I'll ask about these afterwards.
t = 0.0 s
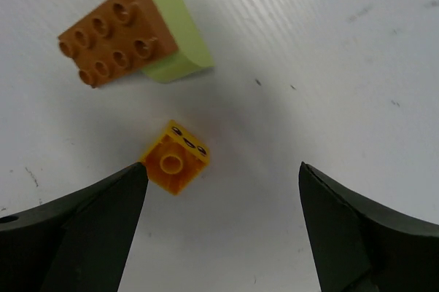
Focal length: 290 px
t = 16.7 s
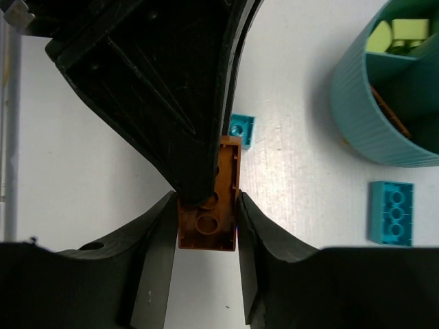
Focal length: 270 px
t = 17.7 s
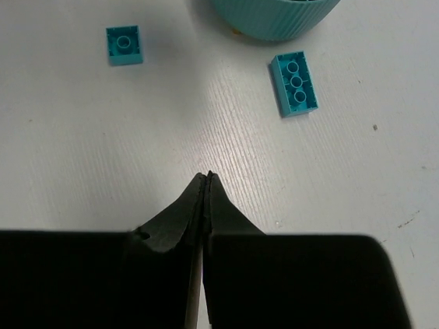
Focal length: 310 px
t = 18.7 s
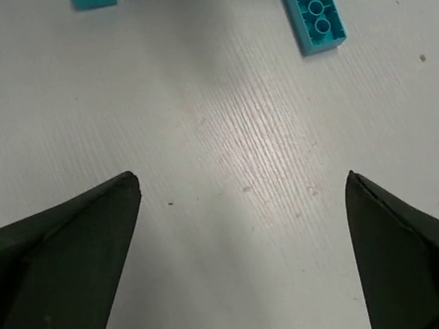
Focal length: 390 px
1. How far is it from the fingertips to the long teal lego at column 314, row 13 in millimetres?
Around 225 mm to the long teal lego at column 314, row 13.
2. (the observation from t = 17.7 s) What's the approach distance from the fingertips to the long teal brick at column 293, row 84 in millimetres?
That'd be 180 mm.
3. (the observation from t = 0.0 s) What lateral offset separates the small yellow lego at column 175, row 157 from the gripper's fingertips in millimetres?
Estimate: 27 mm left.
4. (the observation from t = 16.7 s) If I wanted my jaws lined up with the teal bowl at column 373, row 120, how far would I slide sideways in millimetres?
Maybe 128 mm right.
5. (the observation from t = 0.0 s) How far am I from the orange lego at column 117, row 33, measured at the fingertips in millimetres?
About 81 mm straight-line.
